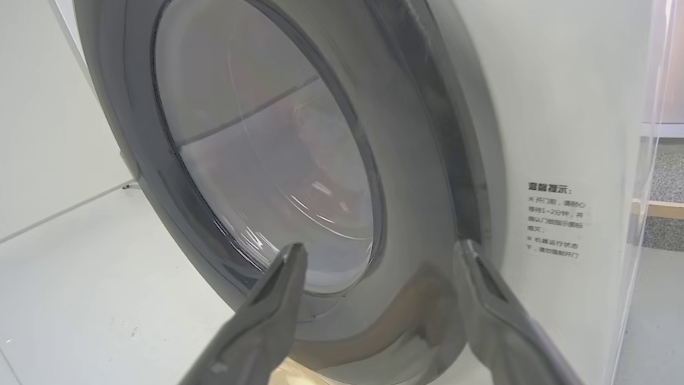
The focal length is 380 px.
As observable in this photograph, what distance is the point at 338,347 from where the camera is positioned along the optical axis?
1.298 ft

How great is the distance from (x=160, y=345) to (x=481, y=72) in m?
1.022

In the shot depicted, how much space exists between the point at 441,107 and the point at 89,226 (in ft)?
6.726

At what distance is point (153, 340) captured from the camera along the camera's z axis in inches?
38.62

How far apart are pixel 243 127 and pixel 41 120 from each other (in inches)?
68.89

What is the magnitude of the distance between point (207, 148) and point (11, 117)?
5.500ft

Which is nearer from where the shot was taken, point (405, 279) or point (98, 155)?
point (405, 279)

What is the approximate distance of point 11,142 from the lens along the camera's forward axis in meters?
1.647

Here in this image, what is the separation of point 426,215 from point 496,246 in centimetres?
4.9

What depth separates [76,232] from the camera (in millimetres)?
1808

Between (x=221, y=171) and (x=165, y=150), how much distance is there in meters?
0.078

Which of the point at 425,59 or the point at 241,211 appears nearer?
the point at 425,59

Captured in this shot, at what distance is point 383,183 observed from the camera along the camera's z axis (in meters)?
0.251

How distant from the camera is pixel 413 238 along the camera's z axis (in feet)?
0.835

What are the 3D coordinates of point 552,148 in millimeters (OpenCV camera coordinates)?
(115, -24, 195)

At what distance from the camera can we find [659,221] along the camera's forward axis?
2.487 feet

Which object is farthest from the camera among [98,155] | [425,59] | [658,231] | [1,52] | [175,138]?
[98,155]

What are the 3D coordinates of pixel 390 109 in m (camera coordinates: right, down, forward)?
(0.028, -0.048, 0.216)

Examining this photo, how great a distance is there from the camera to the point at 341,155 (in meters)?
0.363

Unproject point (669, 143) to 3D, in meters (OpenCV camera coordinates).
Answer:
(0.896, -0.135, 0.930)

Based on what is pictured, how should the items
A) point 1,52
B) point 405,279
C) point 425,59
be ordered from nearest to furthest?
1. point 425,59
2. point 405,279
3. point 1,52

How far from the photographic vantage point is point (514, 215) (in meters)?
0.228

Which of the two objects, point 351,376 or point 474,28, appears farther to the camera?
point 351,376
